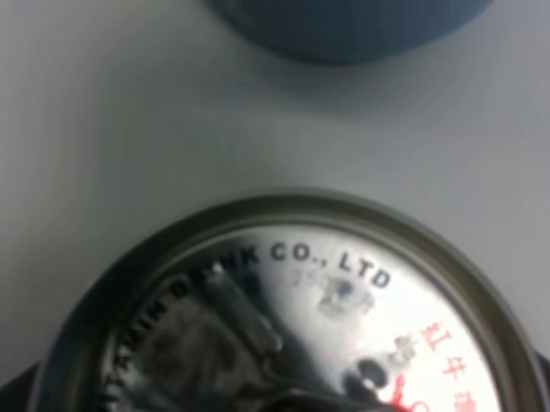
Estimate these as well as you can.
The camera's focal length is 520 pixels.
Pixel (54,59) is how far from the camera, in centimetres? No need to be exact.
18 centimetres
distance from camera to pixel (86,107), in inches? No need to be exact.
7 inches
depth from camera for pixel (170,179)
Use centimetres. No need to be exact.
17 centimetres
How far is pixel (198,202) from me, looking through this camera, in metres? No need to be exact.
0.17 metres
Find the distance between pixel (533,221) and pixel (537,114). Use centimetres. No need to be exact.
4 centimetres
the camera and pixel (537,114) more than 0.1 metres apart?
Yes
